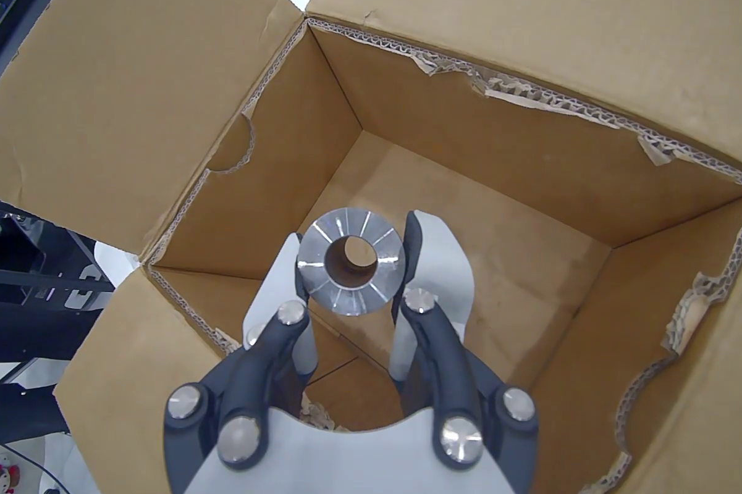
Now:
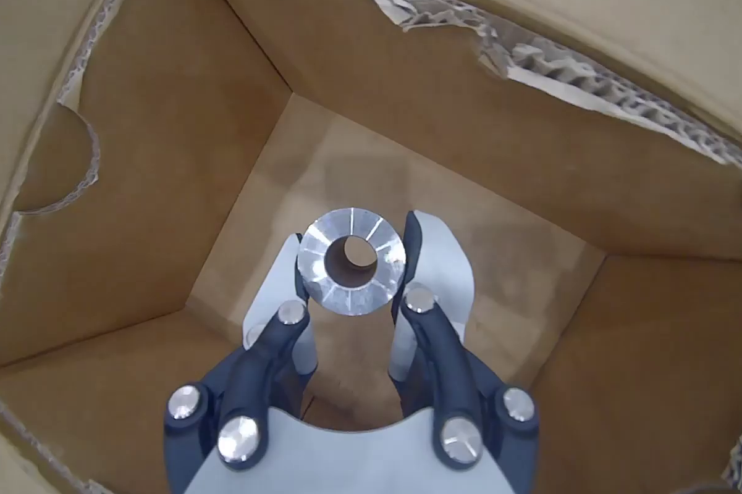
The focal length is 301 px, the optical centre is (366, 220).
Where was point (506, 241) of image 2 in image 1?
[523, 236]
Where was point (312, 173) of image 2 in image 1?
[372, 184]
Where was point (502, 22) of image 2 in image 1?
[480, 68]
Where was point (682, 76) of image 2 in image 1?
[580, 84]
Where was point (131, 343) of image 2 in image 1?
[238, 285]
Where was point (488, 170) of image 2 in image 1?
[500, 174]
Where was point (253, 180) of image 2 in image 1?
[328, 189]
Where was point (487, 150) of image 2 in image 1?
[494, 154]
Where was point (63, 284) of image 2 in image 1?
[214, 226]
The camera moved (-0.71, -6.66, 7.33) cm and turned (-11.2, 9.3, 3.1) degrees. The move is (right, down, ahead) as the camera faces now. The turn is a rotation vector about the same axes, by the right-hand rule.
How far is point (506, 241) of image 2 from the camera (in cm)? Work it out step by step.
Same point in image 1: (523, 236)
Lens distortion: small
Corrected for the turn = (523, 236) rotated by (11.2, -9.3, -3.1) degrees = (466, 171)
Disparity in y = 171 - 241 = -70 px
Pixels from centre = 171 - 220 = -49 px
Depth = (focal length * move down - pixels from centre * move ahead) / disparity = (301 * (-6.66) - (-49) * 7.33) / (-70) = (-2004.66 - (-359.17)) / (-70) = -1645.49 / (-70) = 23.5 cm
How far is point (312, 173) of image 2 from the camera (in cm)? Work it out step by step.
Same point in image 1: (372, 184)
Lens distortion: small
Corrected for the turn = (372, 184) rotated by (11.2, -9.3, -3.1) degrees = (318, 122)
Disparity in y = 122 - 173 = -51 px
Pixels from centre = 122 - 220 = -98 px
Depth = (focal length * move down - pixels from centre * move ahead) / disparity = (301 * (-6.66) - (-98) * 7.33) / (-51) = (-2004.66 - (-718.34)) / (-51) = -1286.32 / (-51) = 25.2 cm
